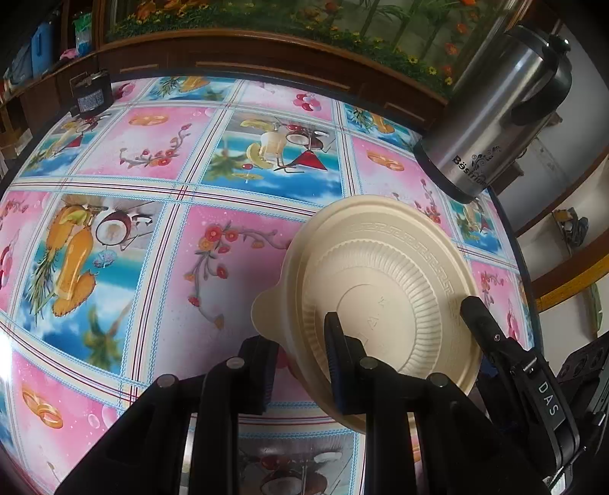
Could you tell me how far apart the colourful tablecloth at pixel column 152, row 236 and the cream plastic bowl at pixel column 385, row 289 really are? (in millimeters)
Around 159 millimeters.
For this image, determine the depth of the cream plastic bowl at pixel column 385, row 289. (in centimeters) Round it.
Around 14 centimeters.
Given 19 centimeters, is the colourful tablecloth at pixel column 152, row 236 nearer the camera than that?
Yes.
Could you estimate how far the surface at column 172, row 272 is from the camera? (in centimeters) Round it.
Around 13 centimeters.
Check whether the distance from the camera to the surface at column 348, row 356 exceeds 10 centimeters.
No.
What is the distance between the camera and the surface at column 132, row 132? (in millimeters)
Around 175 millimeters.
